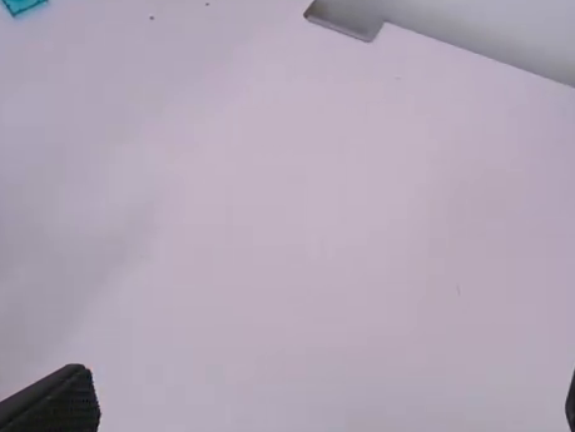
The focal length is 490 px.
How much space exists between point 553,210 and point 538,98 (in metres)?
0.104

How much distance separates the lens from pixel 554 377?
10.31 inches

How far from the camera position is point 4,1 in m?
0.413

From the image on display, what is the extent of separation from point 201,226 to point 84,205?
7.7 centimetres

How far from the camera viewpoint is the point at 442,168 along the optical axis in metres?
0.334

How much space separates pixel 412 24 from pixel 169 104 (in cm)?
22.4

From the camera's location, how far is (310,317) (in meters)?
0.284

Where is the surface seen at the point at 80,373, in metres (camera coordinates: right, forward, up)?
(-0.039, 0.095, -0.030)

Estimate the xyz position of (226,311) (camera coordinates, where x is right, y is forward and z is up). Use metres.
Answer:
(-0.035, 0.287, -0.055)

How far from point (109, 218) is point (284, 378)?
150 millimetres

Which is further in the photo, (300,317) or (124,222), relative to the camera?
(124,222)

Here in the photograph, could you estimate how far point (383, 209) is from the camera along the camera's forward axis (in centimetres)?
31.8

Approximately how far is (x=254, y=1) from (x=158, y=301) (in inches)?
10.83

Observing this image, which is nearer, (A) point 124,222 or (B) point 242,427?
(B) point 242,427

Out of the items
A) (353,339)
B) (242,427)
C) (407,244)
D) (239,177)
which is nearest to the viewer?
(242,427)

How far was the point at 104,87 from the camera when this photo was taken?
1.237 ft

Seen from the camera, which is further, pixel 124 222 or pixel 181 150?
pixel 181 150

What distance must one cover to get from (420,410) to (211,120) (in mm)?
236

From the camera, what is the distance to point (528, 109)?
36.0cm

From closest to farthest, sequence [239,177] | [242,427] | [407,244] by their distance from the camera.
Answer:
[242,427]
[407,244]
[239,177]

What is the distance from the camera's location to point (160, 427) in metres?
0.257

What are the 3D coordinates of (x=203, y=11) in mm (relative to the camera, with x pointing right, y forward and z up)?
(-70, 420, 173)

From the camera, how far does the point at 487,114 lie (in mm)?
358
